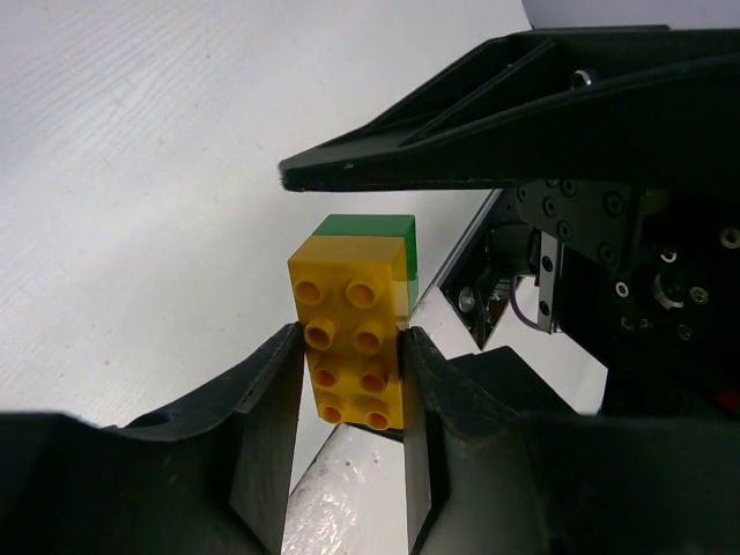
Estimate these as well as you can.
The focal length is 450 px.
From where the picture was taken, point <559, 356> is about 68.7 cm away.
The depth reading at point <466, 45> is 47.8 cm.
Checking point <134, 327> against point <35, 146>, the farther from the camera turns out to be point <134, 327>.
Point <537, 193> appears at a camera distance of 15.1 cm.
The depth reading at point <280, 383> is 10.7 cm.
